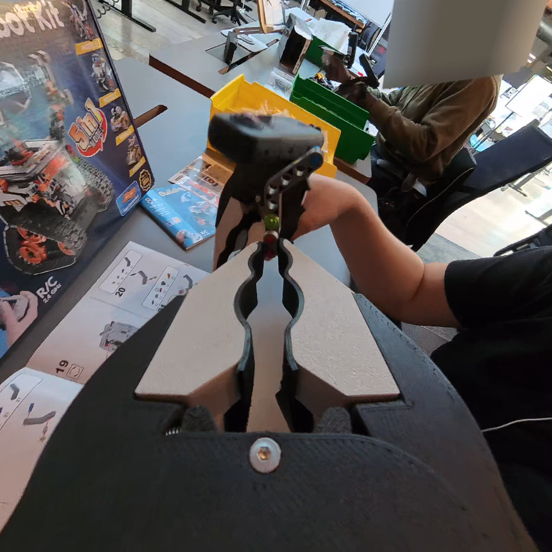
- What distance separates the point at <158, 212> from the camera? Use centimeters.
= 41
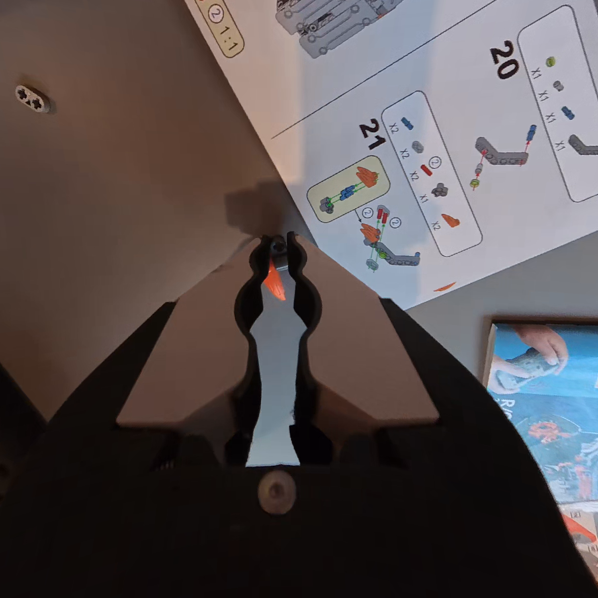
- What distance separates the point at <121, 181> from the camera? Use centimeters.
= 15
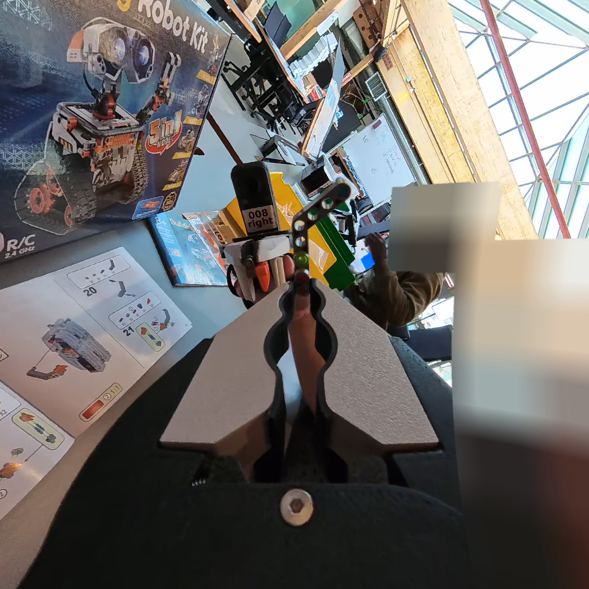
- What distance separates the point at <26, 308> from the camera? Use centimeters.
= 24
